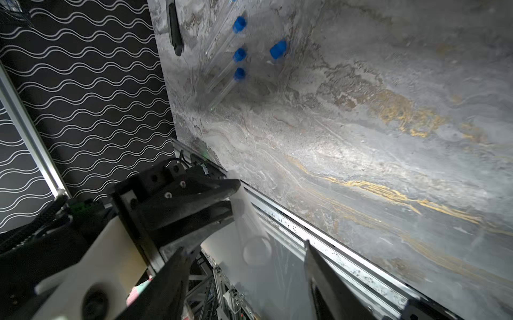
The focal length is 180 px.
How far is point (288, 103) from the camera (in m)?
0.274
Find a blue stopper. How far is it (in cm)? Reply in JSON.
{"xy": [278, 49], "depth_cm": 24.6}
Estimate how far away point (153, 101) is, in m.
0.709
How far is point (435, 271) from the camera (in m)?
0.192
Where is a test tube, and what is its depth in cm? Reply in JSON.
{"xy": [239, 56], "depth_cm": 30.8}
